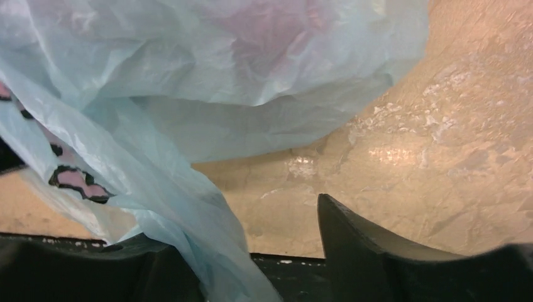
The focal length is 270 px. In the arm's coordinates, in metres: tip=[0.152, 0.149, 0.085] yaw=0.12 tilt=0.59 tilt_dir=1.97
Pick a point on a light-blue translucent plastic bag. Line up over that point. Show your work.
Light-blue translucent plastic bag: at (245, 58)
Going straight down, the gripper lands at: (286, 163)
Offset right in the picture ≈ -0.027 m
Offset up in the picture ≈ 0.081 m
Picture right, in the arm's axes = (cos(yaw), sin(yaw)) = (cos(0.12), sin(0.12)) = (0.993, 0.120)
Picture up, in the arm's axes = (-sin(yaw), cos(yaw)) = (-0.120, 0.993)
Move = offset right × picture right + offset up × picture up = -0.027 × (0.993, 0.120) + 0.081 × (-0.120, 0.993) = (-0.037, 0.077) m
New position = tip + move = (0.152, 0.149) + (-0.037, 0.077) = (0.115, 0.226) m
Length of the move = √((-0.037)² + 0.077²) = 0.085 m
Already lined up (within 0.02 m)? 0.085 ≥ 0.02, so no
